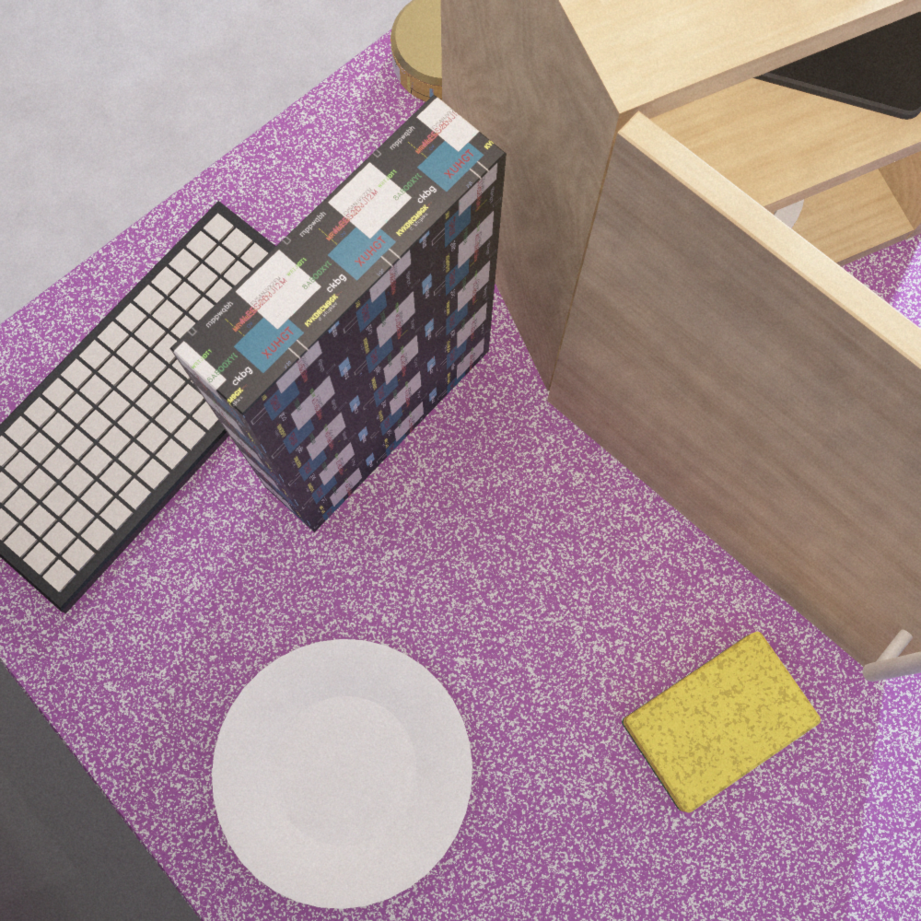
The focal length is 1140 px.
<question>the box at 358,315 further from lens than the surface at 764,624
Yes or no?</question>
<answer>no</answer>
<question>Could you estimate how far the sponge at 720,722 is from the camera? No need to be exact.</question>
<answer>~762mm</answer>
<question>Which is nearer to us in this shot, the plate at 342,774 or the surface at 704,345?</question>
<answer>the surface at 704,345</answer>
